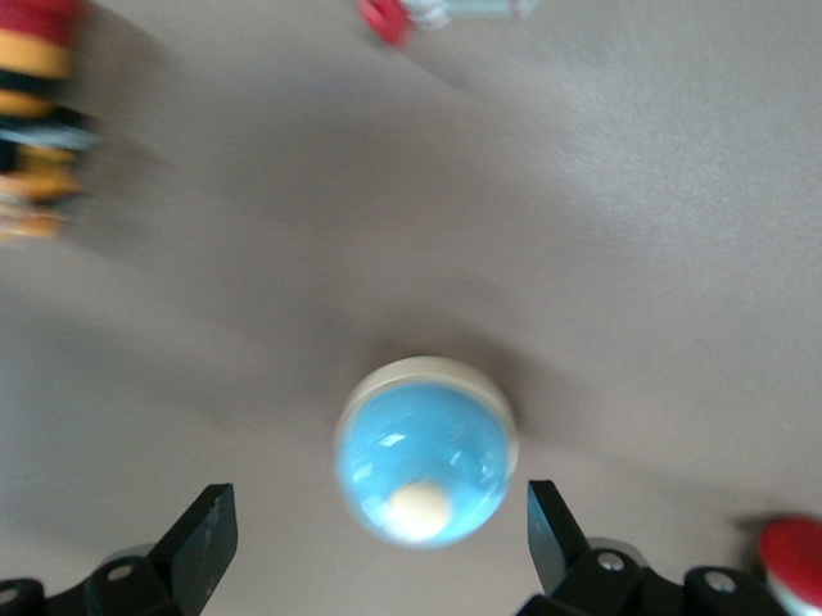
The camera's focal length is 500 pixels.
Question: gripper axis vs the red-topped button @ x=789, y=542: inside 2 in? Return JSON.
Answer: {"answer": false}

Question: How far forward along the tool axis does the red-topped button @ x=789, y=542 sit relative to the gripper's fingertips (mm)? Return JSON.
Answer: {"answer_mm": 7}

